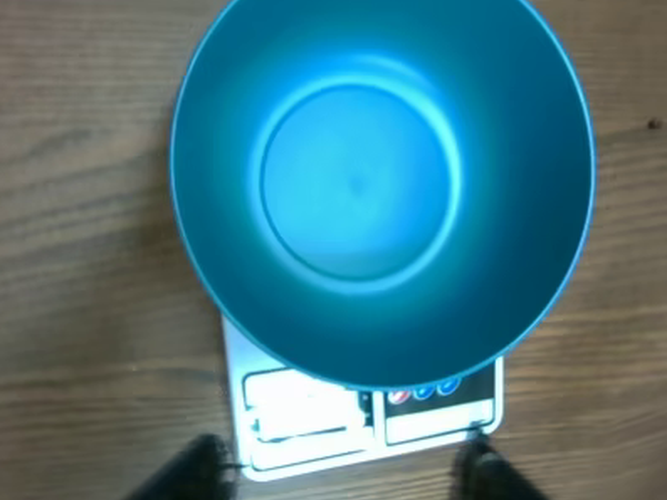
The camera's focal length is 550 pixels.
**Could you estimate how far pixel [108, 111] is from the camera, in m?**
0.276 m.

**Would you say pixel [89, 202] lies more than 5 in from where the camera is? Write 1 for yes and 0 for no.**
1

